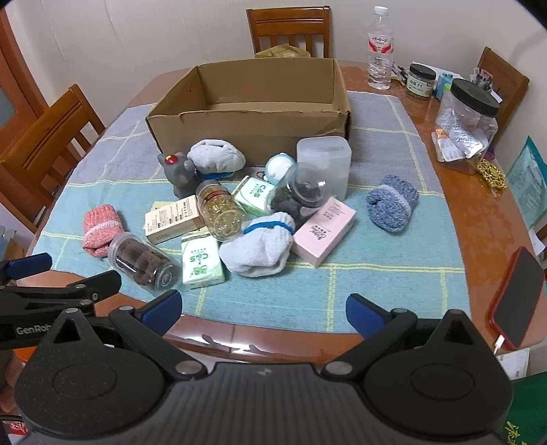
Looking at the surface at column 408, row 257 and the surface at column 199, row 226, the camera sits closer to the surface at column 408, row 257.
Seen from the camera, the surface at column 316, row 42 lies at a depth of 38.1 inches.
The camera sees the surface at column 197, row 212 at a depth of 12.6 inches.
The distance between the camera and the surface at column 210, row 255 comes out to 11.4 inches.
The surface at column 195, row 240 lies at roughly 11.9 inches from the camera.
In this image, the depth of the surface at column 81, row 69 is roughly 43.5 inches.
